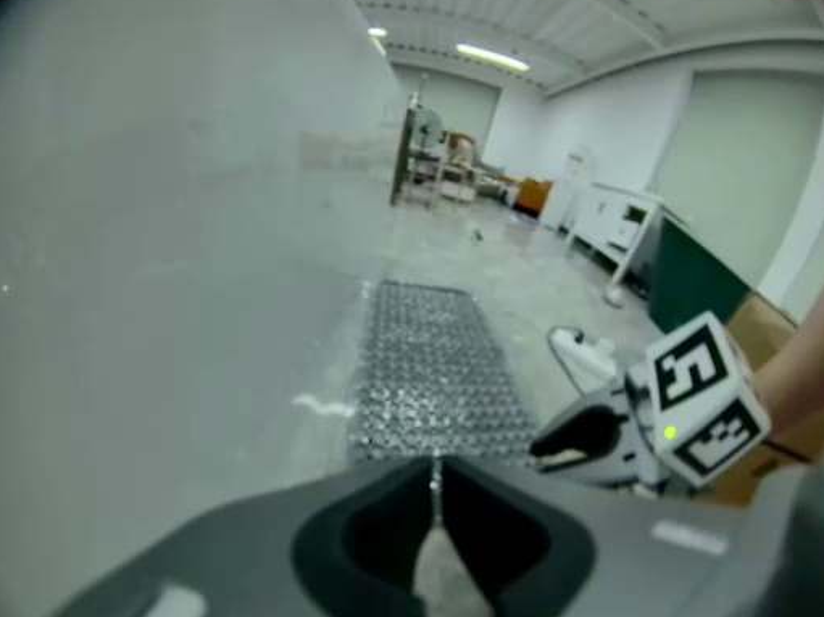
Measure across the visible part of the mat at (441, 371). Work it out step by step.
Physical span ~ 34.2 cm
Opposite edges: (359, 373), (508, 371)
Span in the image = sqrt((508 - 359)**2 + (373 - 371)**2) = 149 px
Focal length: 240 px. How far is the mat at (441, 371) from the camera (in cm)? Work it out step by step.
Depth = focal length * physical span / span in the image = 240 * 34.2 / 149 = 55.1 cm
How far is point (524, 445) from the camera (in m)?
0.428
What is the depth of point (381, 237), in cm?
75.8
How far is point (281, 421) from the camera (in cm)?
27.7
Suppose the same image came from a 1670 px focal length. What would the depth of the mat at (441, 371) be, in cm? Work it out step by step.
Depth = focal length * physical span / span in the image = 1670 * 34.2 / 149 = 383.3 cm
